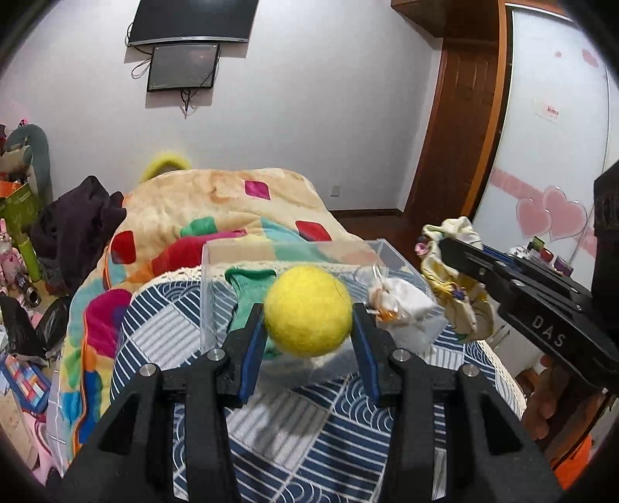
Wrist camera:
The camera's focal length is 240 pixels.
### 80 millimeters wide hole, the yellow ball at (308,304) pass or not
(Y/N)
Y

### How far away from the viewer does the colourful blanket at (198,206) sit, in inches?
Somewhere near 24.2 inches.

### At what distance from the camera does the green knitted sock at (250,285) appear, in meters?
It's 0.222 meters away.

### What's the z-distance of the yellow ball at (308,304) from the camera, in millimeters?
Close to 105 millimeters.

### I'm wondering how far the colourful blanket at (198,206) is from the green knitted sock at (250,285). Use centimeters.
They're about 49.6 centimeters apart.

